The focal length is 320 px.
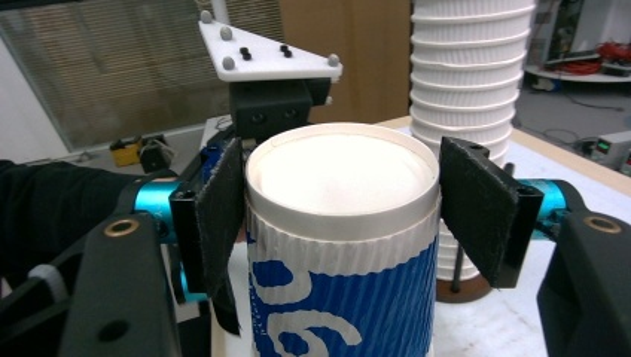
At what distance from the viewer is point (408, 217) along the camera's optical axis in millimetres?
79

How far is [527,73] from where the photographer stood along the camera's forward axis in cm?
261.6

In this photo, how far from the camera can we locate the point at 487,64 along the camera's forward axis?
212mm

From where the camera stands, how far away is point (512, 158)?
1.692 feet

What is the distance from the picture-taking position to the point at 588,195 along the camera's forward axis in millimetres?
416

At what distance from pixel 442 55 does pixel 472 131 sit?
0.194ft

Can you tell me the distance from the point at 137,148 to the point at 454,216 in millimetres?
2391

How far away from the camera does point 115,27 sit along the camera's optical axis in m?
2.246

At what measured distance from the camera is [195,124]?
2722mm

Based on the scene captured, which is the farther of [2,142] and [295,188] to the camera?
[2,142]

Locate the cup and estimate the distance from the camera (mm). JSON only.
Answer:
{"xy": [343, 246], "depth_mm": 77}

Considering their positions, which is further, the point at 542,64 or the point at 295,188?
the point at 542,64

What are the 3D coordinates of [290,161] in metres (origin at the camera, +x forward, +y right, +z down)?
(0.103, -0.008, -0.005)

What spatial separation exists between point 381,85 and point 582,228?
2.050m

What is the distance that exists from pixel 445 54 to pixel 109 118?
9.410 feet

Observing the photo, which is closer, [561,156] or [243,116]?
[243,116]

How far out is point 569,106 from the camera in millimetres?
2224

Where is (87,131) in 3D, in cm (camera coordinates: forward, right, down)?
(249.3, -177.6, -36.1)
